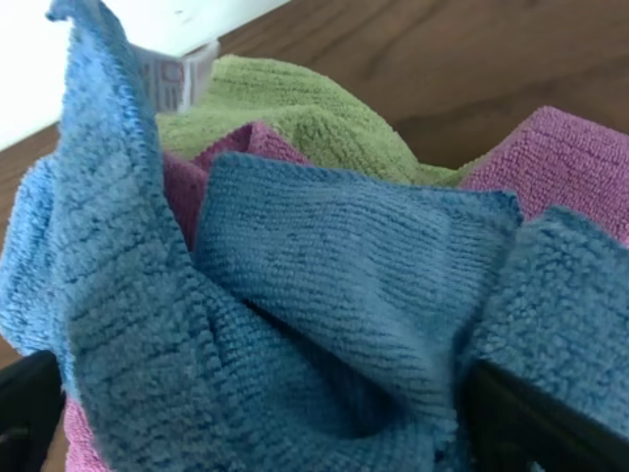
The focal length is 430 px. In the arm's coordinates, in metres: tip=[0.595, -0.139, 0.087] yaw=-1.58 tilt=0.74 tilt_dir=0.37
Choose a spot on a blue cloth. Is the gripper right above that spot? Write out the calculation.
Blue cloth: at (396, 279)
Going straight down, the gripper lands at: (258, 390)
Error right in the image ~ 0.031 m
Error up in the image ~ 0.024 m
Image right, in the arm's axes = (cos(yaw), sin(yaw)) = (cos(-1.58), sin(-1.58)) = (-0.009, -1.000)
Image up, in the arm's axes = (-sin(yaw), cos(yaw)) = (1.000, -0.009)
Move = error right * image right + error up * image up = 0.031 * (-0.009, -1.000) + 0.024 * (1.000, -0.009) = (0.024, -0.031) m
New position = tip + move = (0.595, -0.139) + (0.024, -0.031) = (0.619, -0.170) m
Distance to move = sqrt(0.024**2 + (-0.031)**2) = 0.039 m
Lined up (within 0.02 m)? 0.039 >= 0.02, so no
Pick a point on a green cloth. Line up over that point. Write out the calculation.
Green cloth: at (267, 91)
Going straight down, the gripper lands at: (258, 390)
Error right in the image ~ -0.021 m, after correcting for the viewing angle (in raw pixels, the point is right of the landing spot)
Error up in the image ~ 0.122 m
Image right, in the arm's axes = (cos(yaw), sin(yaw)) = (cos(-1.58), sin(-1.58)) = (-0.009, -1.000)
Image up, in the arm's axes = (-sin(yaw), cos(yaw)) = (1.000, -0.009)
Move = error right * image right + error up * image up = -0.021 * (-0.009, -1.000) + 0.122 * (1.000, -0.009) = (0.122, 0.020) m
New position = tip + move = (0.595, -0.139) + (0.122, 0.020) = (0.717, -0.119) m
Distance to move = sqrt(0.122**2 + 0.020**2) = 0.124 m
Lined up before moving (within 0.02 m)? 0.124 >= 0.02, so no
